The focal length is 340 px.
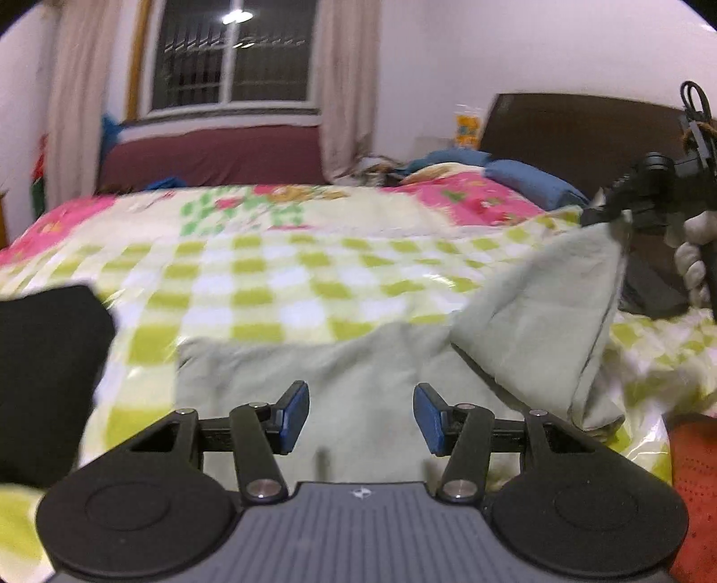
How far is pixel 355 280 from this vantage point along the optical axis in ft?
1.578

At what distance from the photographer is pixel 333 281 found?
1.527ft

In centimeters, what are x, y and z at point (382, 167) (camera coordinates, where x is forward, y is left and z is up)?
(208.2, -14.5, 96.3)

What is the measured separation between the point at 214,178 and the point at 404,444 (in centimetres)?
212.5

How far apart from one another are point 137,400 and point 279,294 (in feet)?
0.746

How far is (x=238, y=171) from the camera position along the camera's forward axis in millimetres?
1909

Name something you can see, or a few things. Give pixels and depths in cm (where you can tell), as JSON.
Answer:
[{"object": "black garment", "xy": [45, 372]}, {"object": "maroon sofa", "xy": [215, 152], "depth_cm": 182.9}, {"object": "brown headboard", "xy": [582, 130], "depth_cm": 89.9}]

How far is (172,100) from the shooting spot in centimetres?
183.5

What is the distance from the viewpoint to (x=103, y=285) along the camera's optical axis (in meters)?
0.363

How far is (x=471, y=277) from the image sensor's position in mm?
551

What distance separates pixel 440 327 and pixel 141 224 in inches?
28.54

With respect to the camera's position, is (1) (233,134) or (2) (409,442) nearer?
(2) (409,442)

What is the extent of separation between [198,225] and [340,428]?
0.625 m

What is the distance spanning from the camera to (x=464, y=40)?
1.599m

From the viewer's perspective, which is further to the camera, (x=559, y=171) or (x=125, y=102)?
(x=125, y=102)

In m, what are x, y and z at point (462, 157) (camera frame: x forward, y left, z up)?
(1.271, -0.430, 0.655)

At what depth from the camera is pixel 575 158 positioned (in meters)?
0.953
